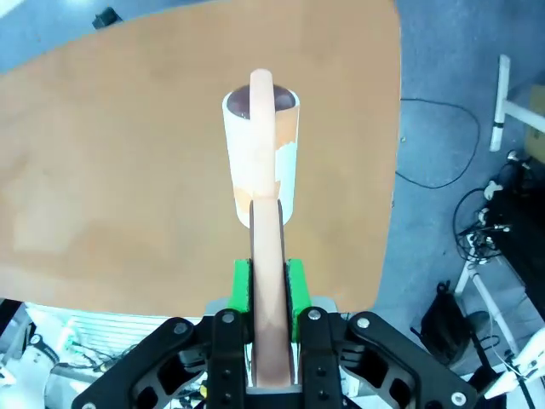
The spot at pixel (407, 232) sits 191.0 centimeters from the camera.
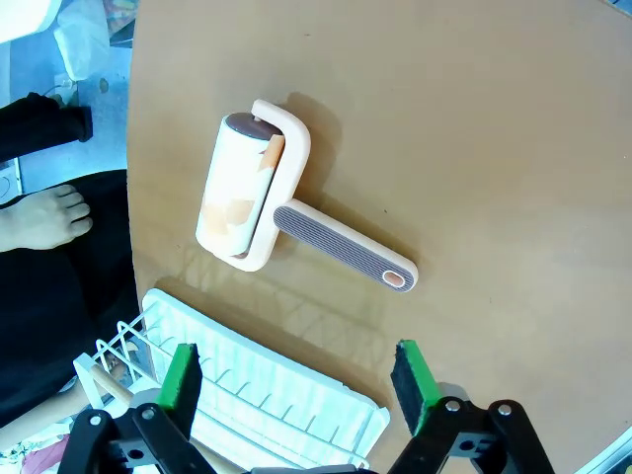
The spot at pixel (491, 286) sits 23.7 centimeters from the camera.
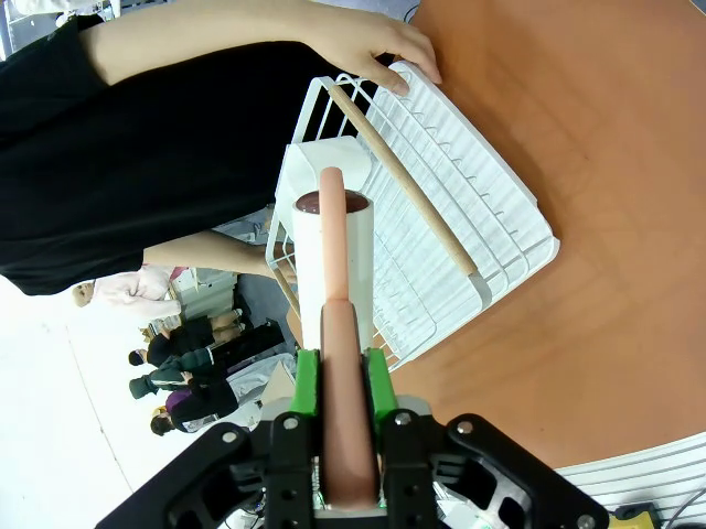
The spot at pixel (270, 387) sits 247.1 centimeters from the camera.
